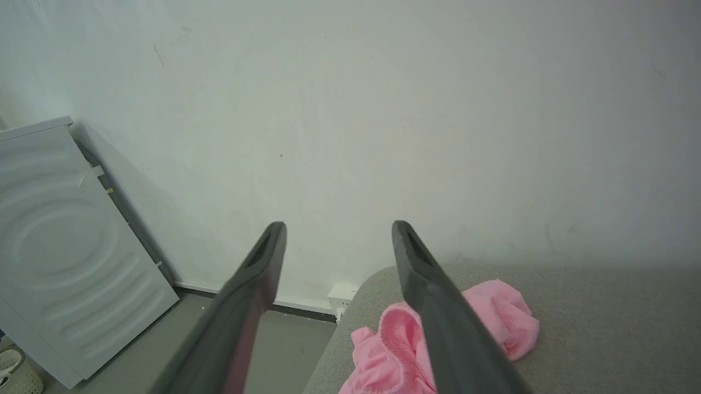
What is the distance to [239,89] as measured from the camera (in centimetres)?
62.6

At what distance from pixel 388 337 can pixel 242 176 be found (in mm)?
654

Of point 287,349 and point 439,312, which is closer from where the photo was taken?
point 439,312

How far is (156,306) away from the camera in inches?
41.55

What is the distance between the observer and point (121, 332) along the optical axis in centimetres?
94.2

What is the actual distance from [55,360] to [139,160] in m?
0.694

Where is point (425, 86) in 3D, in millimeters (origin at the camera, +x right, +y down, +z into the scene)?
(126, -170, 445)

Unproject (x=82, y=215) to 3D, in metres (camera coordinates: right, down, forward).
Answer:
(-0.870, 0.086, 0.847)

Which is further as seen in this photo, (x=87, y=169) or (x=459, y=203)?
(x=87, y=169)

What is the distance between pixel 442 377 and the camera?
0.200ft

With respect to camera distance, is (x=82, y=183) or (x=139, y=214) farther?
(x=139, y=214)

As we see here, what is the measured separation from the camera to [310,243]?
808 millimetres

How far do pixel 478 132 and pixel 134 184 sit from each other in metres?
1.143

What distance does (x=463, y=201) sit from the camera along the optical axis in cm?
52.2

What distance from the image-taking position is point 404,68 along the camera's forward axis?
44.5 centimetres

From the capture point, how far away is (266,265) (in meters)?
0.081

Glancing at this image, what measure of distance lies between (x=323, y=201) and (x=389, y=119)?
285 mm
